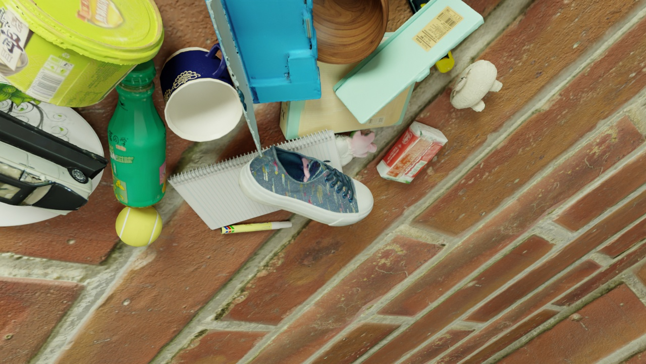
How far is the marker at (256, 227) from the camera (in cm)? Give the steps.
Edge pixels: (220, 230), (292, 224)
Actual size across the line of sight ≈ 13.0 cm
Size in the image = √((292 − 220)² + (230 − 224)²) = 72 px
Focal length ≈ 460 px
Distance = focal length × actual size / size in the image = 460 × 13.0 / 72 = 83.1 cm
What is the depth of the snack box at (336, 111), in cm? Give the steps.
Edge pixels: (281, 103), (413, 86)
Actual size across the line of sight ≈ 18.8 cm
Size in the image = √((413 − 281)² + (103 − 86)²) = 133 px
Distance = focal length × actual size / size in the image = 460 × 18.8 / 133 = 65.0 cm
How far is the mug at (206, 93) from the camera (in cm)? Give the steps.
Edge pixels: (200, 47), (200, 142)
Actual size across the line of sight ≈ 11.0 cm
Size in the image = 142 − 47 = 95 px
Distance = focal length × actual size / size in the image = 460 × 11.0 / 95 = 53.3 cm
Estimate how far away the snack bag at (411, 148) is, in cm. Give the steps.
Edge pixels: (433, 127), (388, 179)
Actual size across the line of sight ≈ 12.3 cm
Size in the image = √((433 − 388)² + (179 − 127)²) = 69 px
Distance = focal length × actual size / size in the image = 460 × 12.3 / 69 = 82.0 cm
